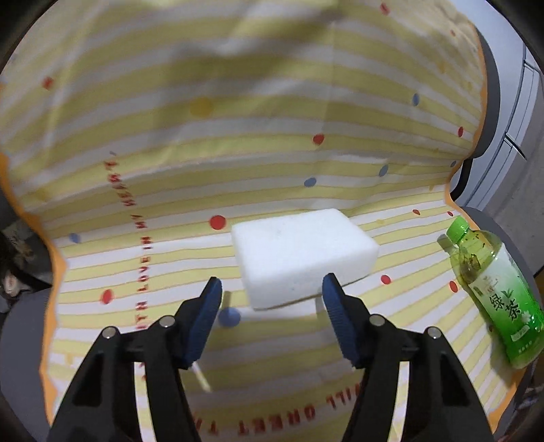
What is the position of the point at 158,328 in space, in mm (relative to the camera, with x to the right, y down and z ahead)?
(-45, 40, 69)

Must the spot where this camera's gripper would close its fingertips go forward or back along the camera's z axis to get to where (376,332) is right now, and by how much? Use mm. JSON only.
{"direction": "back", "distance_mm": 63}

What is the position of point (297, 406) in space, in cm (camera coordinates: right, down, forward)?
(1.5, 10.3, 8.9)

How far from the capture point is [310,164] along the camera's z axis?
0.522ft

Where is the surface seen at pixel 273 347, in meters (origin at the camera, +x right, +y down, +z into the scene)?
(0.001, 0.075, 0.117)

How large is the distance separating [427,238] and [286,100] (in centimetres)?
21.8

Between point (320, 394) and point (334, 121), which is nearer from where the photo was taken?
point (320, 394)

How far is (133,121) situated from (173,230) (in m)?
0.105

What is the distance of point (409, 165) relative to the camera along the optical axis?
0.615ft

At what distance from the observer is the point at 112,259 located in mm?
161

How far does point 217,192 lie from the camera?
0.528ft

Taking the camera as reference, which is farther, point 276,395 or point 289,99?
point 289,99

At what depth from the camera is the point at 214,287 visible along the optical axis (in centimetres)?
10.7

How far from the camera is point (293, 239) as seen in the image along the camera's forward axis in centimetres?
14.9

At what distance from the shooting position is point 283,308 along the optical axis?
0.143m

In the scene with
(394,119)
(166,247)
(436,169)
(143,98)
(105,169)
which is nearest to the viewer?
(143,98)

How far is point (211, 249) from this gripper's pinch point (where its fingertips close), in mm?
74

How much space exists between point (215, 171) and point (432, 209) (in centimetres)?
29.2

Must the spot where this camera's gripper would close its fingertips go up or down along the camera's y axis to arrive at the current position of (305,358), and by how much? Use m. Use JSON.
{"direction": "down", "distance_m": 0.047}

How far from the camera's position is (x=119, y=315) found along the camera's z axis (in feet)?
0.418

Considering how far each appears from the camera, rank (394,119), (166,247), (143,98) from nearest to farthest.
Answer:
(143,98), (394,119), (166,247)

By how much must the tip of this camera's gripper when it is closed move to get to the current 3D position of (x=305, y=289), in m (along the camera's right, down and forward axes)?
(0.024, 0.006, 0.007)

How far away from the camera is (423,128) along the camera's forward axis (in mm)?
149

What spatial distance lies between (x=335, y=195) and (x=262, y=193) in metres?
0.072

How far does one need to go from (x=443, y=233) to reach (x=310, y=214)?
0.649 ft

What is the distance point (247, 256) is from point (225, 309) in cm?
4.0
